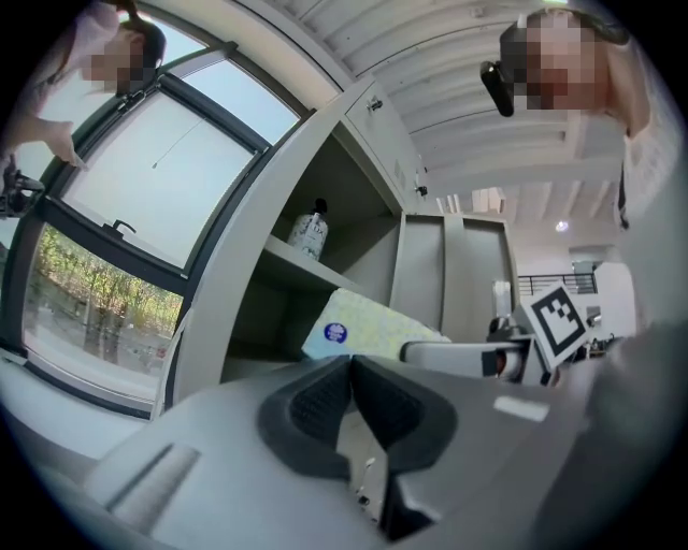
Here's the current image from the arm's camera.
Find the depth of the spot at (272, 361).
about 33.9 cm

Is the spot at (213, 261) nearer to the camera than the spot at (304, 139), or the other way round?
the spot at (213, 261)

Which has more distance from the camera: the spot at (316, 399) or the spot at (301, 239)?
the spot at (301, 239)

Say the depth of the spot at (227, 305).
about 10.0 cm

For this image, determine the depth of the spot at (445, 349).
about 11.0 cm

